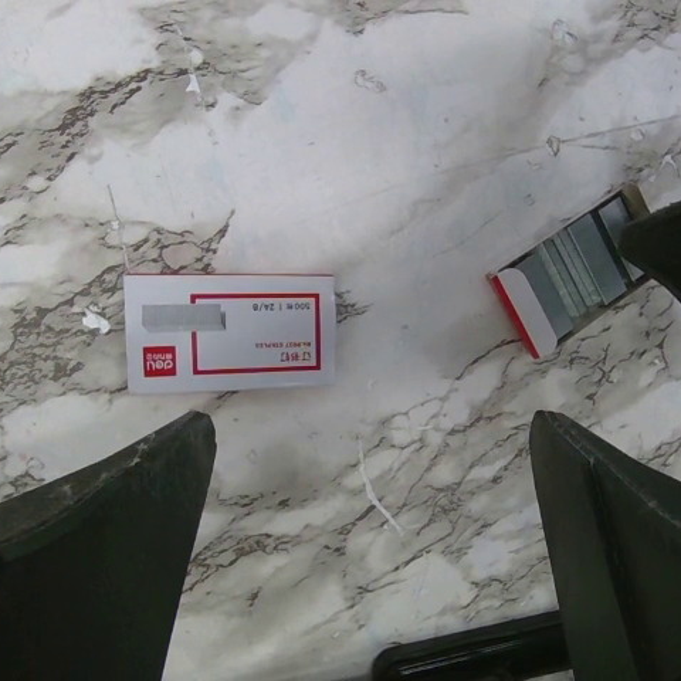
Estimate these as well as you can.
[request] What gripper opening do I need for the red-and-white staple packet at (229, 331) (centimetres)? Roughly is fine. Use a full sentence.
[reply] The estimated width of the red-and-white staple packet at (229, 331) is 4 cm.
